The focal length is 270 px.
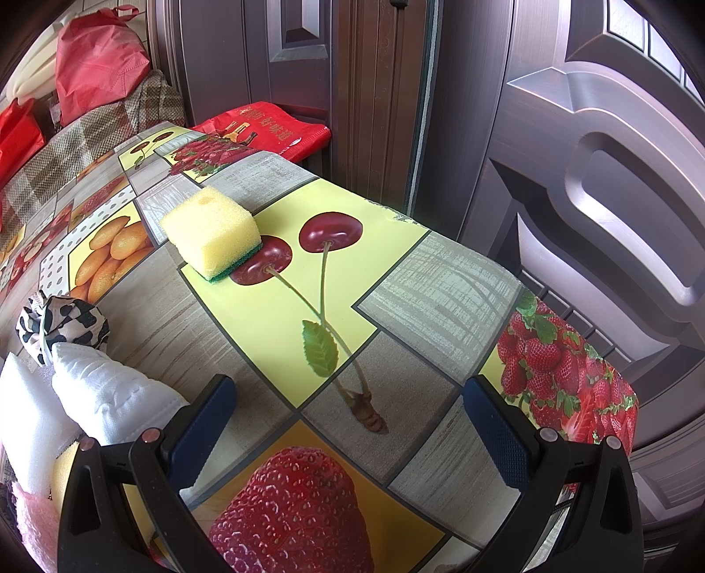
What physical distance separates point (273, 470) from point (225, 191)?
20.1 cm

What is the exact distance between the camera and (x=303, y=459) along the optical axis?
0.095 m

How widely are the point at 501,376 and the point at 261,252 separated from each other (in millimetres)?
148

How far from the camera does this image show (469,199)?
1.257 ft

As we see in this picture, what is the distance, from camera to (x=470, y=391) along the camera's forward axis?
0.100 metres

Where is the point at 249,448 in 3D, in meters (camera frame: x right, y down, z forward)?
(-0.042, 0.062, 0.095)

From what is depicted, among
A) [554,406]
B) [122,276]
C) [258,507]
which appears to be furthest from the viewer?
[122,276]

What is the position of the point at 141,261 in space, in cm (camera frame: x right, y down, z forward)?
(-15.2, -2.8, 15.5)

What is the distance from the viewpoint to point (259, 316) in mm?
131

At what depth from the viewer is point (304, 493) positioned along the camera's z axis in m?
0.085

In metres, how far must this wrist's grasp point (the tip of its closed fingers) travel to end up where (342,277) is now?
0.050

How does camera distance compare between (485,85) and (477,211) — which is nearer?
(485,85)

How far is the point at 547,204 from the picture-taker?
0.945 feet

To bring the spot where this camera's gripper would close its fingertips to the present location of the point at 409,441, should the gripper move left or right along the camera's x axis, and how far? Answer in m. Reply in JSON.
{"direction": "right", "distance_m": 0.024}

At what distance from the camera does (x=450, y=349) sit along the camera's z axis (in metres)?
0.120

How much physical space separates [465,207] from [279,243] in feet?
1.157

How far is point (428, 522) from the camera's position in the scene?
0.079 m

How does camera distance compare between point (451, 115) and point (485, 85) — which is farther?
point (451, 115)

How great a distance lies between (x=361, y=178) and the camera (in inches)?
13.67

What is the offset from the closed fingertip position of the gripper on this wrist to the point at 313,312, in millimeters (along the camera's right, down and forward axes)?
(-18, -30, 3)

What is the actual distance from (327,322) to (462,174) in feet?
1.172

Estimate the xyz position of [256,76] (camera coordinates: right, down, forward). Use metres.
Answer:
(-0.243, -0.585, 0.505)

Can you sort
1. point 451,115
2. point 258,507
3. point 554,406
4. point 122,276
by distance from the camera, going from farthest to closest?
point 451,115
point 122,276
point 554,406
point 258,507

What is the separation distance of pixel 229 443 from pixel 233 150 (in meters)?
0.273

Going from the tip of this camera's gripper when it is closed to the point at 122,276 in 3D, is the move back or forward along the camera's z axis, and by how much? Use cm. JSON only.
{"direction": "forward", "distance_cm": 1.9}

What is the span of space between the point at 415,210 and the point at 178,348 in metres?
0.330
